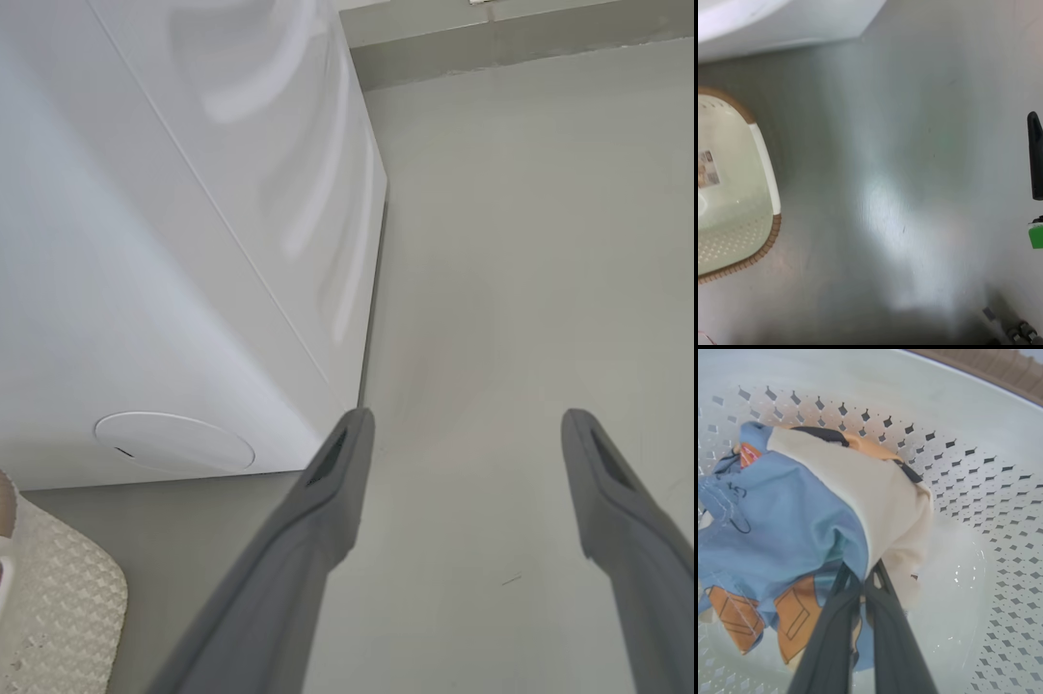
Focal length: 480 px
What distance is the point at (665, 147) from the camera at? Use meters. -> 0.489 meters
Compute the depth of the basket seen at (55, 587) in camera coordinates. Use meters. -> 0.329 meters
How far does the washer seen at (77, 240) lie from the point of view of this shot? Use meters. -> 0.218 meters
If you measured straight from the washer seen at (77, 240) to the basket seen at (55, 587) with a ruler, what would you get? Use meters. -> 0.233 meters
Tell me the distance from the viewpoint to the point at (218, 427). Use meters. -> 0.346 meters
What's the range from the camera to the point at (11, 160)? Use meters. -> 0.189 meters
